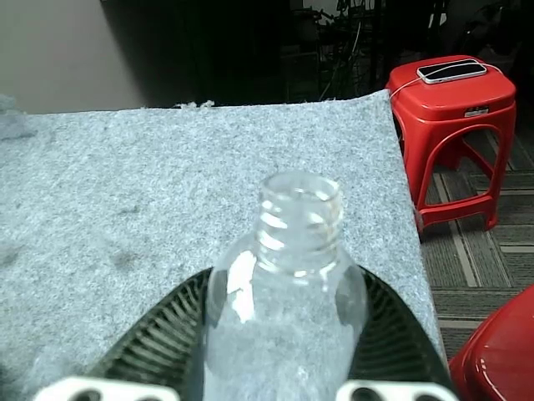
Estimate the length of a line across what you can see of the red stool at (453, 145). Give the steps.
Actual span ~ 48.5 cm
Opposite edges: (449, 56), (457, 219)
Span in pixels = sqrt((457 - 449)**2 + (219 - 56)**2) = 163 px
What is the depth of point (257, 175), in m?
0.31
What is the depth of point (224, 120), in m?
0.38
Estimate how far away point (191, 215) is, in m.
0.29
